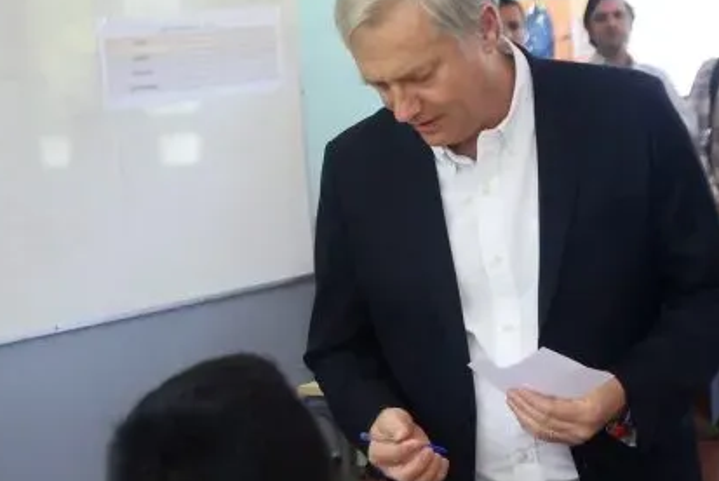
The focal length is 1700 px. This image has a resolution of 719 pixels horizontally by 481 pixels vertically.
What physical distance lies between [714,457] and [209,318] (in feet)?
6.30

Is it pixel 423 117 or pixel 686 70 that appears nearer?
pixel 423 117

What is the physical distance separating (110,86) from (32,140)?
35 cm

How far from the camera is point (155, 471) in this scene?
1.24 metres

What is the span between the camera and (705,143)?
6.51m

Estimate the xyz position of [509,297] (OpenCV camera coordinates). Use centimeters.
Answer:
(19, 7, 215)

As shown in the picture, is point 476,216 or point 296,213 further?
point 296,213

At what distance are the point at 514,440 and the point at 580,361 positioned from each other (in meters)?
0.13

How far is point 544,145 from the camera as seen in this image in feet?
7.02

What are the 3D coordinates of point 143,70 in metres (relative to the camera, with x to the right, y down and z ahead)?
(-0.69, -0.54, 5.59)

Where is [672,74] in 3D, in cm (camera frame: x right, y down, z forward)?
(139, -74, 755)

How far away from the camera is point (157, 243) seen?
5.65m

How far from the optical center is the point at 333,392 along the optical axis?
226 centimetres

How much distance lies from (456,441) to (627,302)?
280 mm

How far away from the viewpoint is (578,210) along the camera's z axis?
2.11 m

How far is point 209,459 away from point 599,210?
0.99 meters

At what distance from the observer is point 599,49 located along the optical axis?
6527 mm

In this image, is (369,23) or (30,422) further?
(30,422)

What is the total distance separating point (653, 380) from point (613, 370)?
0.17 feet

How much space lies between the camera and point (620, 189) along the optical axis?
212cm

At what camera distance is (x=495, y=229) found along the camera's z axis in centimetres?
215

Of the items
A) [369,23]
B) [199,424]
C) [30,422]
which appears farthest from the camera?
[30,422]

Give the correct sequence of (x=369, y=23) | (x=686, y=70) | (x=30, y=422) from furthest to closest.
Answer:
1. (x=686, y=70)
2. (x=30, y=422)
3. (x=369, y=23)
